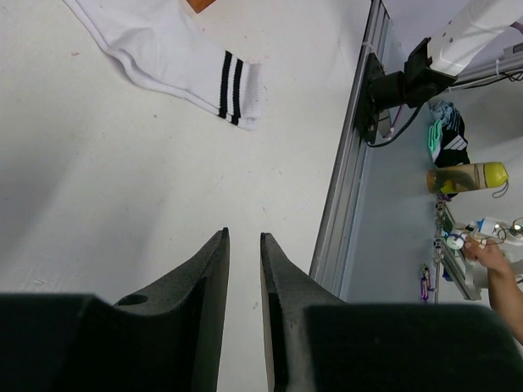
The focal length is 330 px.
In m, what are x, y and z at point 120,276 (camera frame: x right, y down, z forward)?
(-0.111, 0.063, 0.258)

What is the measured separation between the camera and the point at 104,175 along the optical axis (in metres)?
0.257

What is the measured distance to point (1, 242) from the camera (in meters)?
0.203

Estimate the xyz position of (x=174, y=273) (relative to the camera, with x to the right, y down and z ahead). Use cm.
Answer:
(-2.5, 2.2, 9.5)

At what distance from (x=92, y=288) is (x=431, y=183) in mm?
908

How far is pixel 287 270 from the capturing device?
9.8 cm

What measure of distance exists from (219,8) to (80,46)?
18.0 cm

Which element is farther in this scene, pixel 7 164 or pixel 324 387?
pixel 7 164

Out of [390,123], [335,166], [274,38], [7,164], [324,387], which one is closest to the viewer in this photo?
[324,387]

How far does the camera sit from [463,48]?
48.5cm

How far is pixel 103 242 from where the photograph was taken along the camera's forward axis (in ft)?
0.822

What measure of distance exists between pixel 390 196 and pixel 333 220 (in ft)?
0.799

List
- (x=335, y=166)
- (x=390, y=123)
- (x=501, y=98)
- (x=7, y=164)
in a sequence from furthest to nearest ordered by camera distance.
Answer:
(x=501, y=98) → (x=390, y=123) → (x=335, y=166) → (x=7, y=164)

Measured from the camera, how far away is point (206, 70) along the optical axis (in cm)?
34.0

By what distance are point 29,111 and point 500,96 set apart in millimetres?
1159

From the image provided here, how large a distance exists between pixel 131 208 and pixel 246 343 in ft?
0.632

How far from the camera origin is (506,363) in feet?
0.101

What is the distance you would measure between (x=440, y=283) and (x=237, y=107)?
2.793 feet

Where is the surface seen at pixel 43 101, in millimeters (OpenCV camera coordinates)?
(-153, -66, 230)

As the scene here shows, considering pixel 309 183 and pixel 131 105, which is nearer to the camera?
pixel 131 105

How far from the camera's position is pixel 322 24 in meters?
0.553

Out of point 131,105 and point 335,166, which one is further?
point 335,166

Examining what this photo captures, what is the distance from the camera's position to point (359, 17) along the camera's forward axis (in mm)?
680
